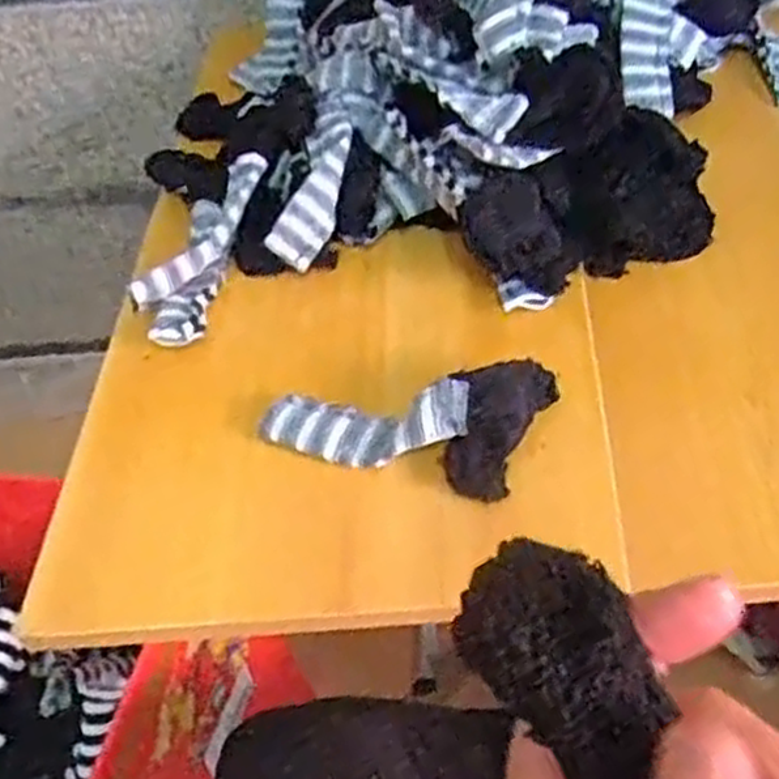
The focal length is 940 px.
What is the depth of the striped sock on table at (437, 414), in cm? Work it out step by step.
Opposite edges: (260, 435), (559, 388)
Real size ≈ 16.3 cm
Apparent size = √((559 − 260)² + (435 − 388)²) = 303 px
Distance from the camera = focal length × real size ÷ apparent size = 940 × 16.3 ÷ 303 = 50.6 cm
